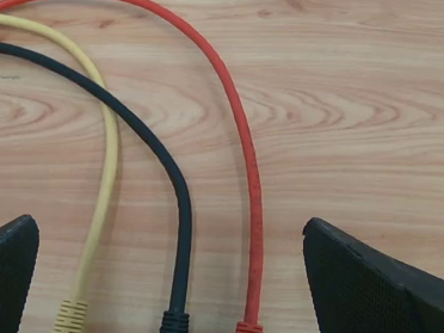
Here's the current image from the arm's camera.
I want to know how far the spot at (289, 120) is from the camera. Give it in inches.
It's about 9.8 inches away.
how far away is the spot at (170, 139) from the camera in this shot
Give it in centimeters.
The camera is 24.2 centimeters from the spot at (170, 139).
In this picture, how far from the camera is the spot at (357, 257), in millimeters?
About 118 millimeters.
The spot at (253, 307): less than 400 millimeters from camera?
yes
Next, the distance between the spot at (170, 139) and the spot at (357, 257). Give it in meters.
approx 0.143 meters
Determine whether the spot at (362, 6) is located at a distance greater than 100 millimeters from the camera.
yes
